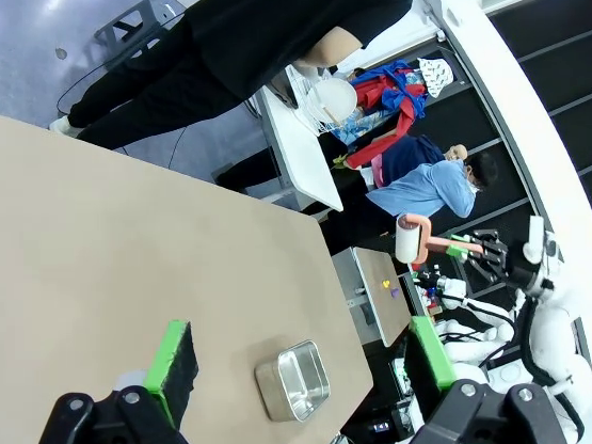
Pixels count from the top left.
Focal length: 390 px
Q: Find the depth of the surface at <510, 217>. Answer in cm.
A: 274.5 centimeters.
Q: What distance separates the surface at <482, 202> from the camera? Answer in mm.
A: 2844 millimeters.
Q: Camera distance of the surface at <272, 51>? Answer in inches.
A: 39.2 inches.
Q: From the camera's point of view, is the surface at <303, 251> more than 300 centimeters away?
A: No.
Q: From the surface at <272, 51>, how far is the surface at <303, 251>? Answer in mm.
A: 558 millimeters.
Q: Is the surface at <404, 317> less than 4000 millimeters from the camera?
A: Yes.
